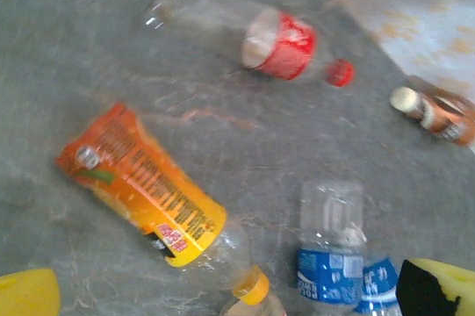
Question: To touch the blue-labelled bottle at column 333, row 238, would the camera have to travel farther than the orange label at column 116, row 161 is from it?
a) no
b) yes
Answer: b

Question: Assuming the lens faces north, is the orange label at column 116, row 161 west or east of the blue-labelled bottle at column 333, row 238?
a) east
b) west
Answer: b

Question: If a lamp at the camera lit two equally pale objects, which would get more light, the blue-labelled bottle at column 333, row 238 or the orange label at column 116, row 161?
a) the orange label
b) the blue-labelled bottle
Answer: a

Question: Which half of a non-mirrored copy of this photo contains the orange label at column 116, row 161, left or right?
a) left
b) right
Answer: a

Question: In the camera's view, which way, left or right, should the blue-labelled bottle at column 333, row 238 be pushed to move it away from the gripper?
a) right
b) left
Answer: a

